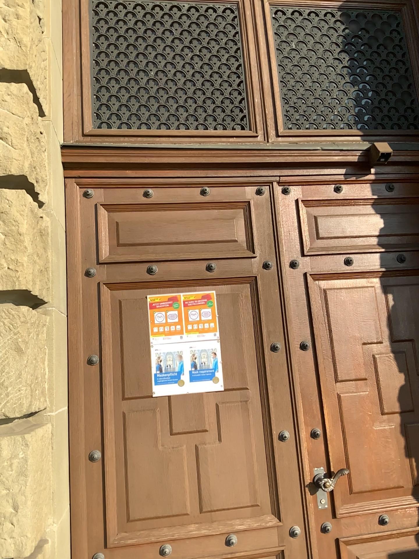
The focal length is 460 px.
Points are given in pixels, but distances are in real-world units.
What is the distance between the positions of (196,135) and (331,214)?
1.03 meters

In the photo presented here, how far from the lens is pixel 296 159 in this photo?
3049 millimetres

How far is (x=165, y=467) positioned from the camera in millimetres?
2639

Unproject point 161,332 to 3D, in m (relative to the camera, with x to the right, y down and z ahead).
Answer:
(-0.28, 0.35, 2.78)

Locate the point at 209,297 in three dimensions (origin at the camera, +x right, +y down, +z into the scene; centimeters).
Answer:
(1, 14, 286)

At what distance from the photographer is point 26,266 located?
2.00m

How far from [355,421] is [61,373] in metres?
1.76

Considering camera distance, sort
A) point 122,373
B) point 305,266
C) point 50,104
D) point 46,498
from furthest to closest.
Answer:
point 305,266 > point 122,373 > point 50,104 > point 46,498

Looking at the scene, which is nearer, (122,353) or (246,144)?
(122,353)

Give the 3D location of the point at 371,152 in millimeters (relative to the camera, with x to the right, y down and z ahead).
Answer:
(1088, -807, 3105)

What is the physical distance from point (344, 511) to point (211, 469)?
0.83 meters

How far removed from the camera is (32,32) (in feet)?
7.60

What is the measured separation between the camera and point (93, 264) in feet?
9.18

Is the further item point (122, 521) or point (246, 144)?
point (246, 144)

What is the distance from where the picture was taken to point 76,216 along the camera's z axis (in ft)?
9.21

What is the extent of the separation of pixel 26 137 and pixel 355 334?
220 centimetres

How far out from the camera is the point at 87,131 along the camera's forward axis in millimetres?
2900

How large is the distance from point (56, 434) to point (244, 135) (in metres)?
2.12

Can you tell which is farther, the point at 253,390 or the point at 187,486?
the point at 253,390

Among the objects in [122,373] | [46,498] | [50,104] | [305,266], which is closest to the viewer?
[46,498]

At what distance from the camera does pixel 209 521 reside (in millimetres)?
2607

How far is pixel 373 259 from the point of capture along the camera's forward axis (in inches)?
121

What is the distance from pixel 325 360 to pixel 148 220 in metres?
1.41
